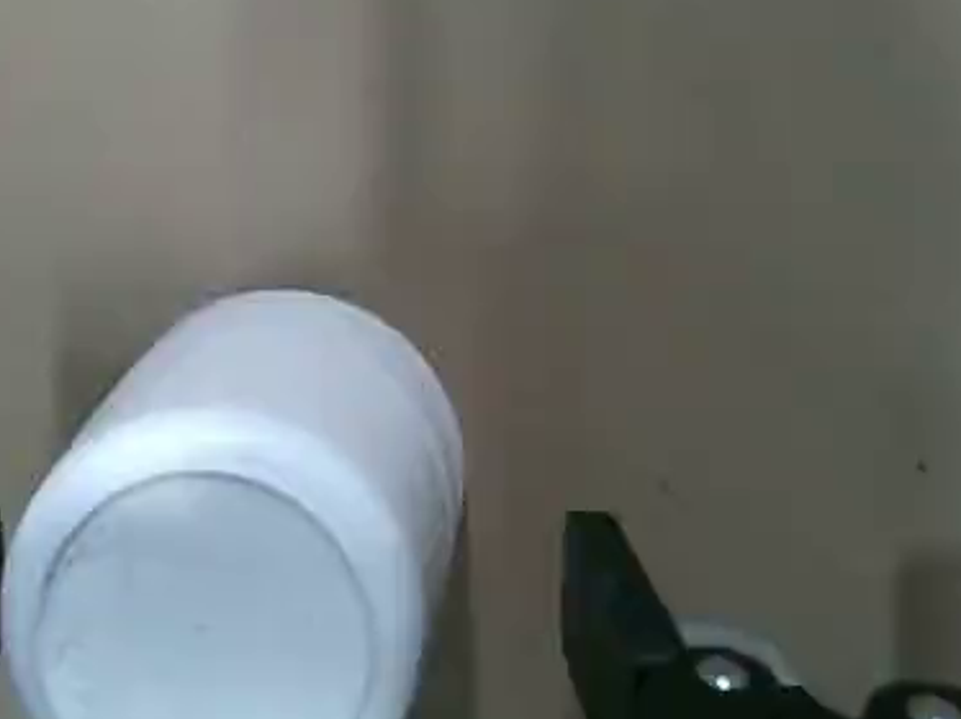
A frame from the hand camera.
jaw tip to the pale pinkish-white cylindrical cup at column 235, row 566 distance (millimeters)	31
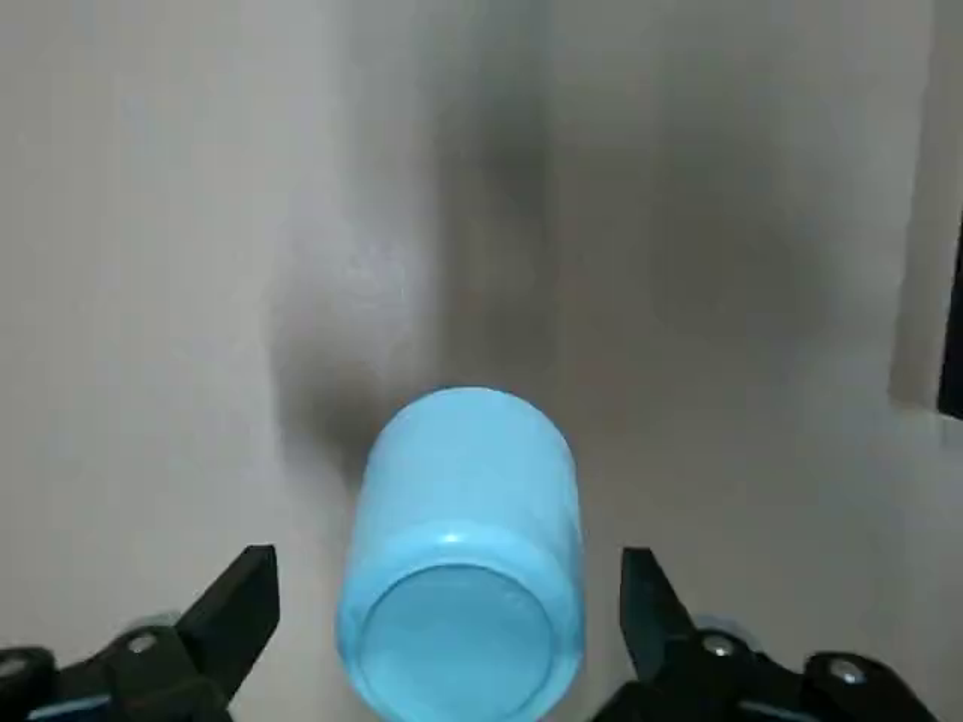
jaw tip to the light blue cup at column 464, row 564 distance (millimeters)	36
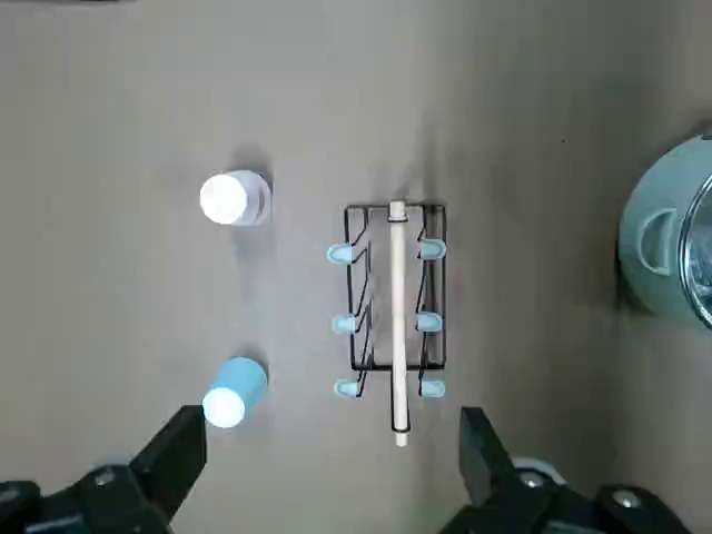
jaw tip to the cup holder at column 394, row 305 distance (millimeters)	263
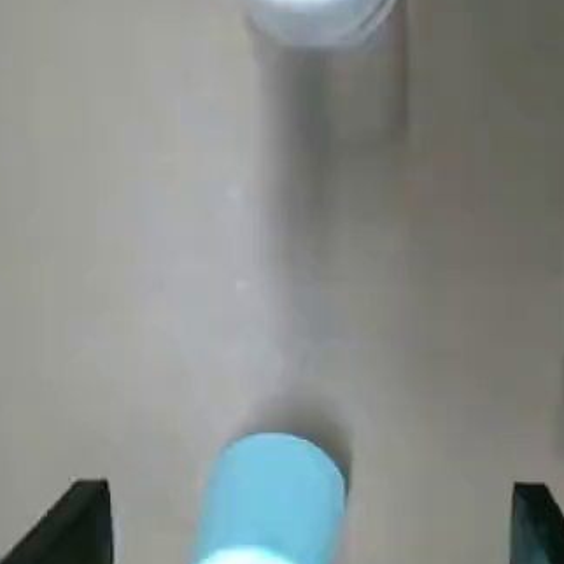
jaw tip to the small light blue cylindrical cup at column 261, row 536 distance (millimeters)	149
